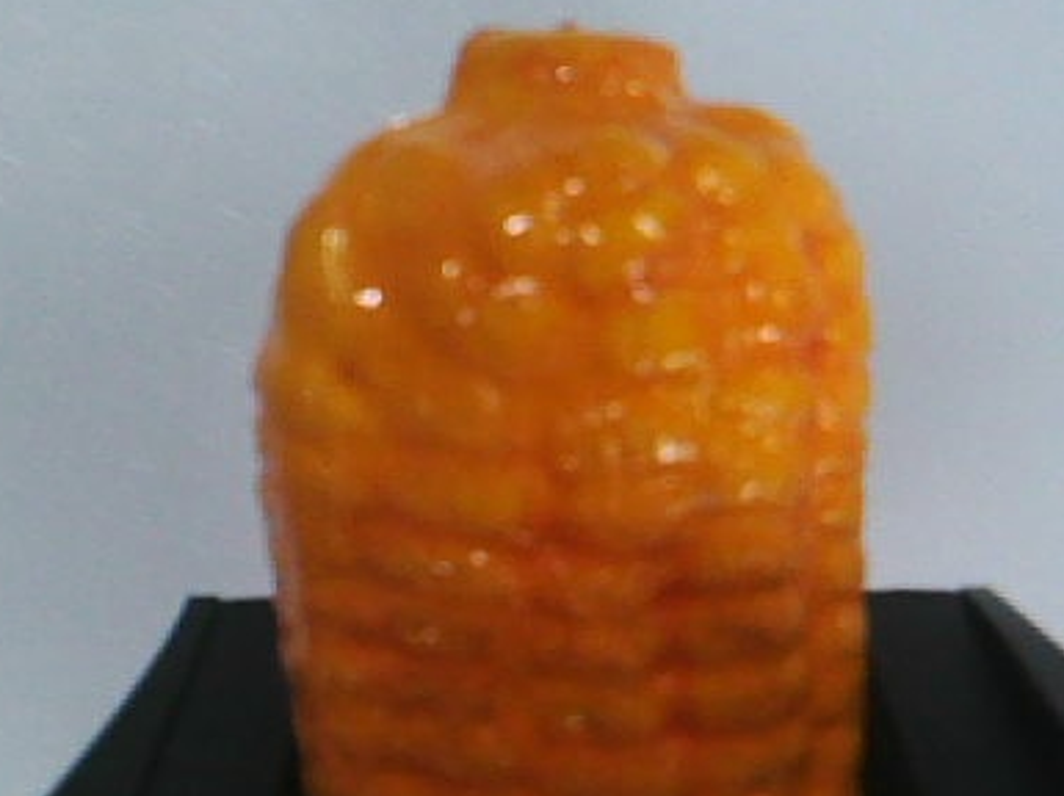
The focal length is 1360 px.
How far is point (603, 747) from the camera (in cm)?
8.7
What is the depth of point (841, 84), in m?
0.203
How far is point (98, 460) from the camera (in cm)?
20.2
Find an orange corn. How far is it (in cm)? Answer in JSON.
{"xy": [562, 368], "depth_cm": 8.4}
